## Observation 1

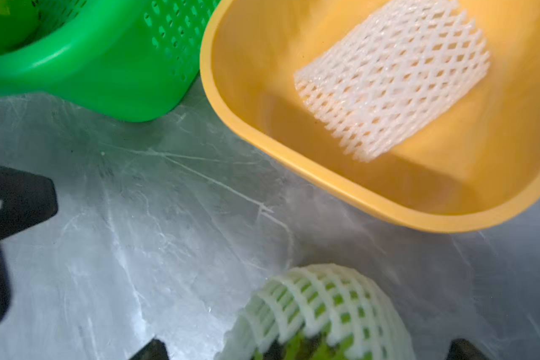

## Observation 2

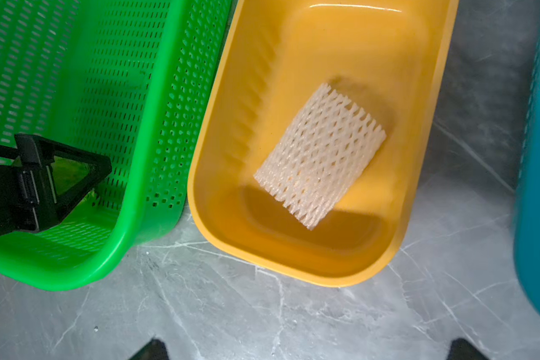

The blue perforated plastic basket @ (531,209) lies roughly 12 centimetres from the fingertips.
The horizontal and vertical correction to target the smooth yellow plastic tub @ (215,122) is 7 centimetres left and 3 centimetres up.
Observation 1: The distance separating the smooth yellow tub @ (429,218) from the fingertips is 6 centimetres.
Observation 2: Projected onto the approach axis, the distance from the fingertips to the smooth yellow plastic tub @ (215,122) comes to 16 centimetres.
